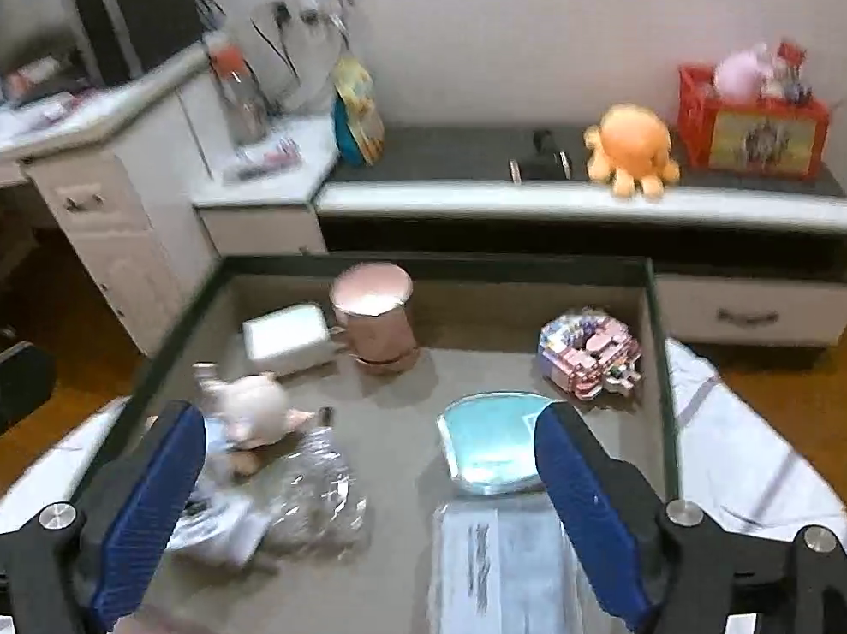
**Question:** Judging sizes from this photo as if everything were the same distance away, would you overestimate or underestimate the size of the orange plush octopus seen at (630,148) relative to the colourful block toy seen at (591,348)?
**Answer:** underestimate

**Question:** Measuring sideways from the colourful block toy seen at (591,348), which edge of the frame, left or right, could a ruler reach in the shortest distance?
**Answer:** right

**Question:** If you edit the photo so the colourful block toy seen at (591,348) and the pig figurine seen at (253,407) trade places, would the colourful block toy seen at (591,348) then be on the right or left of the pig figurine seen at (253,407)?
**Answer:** left

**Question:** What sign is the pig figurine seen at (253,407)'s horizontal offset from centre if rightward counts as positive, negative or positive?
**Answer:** negative

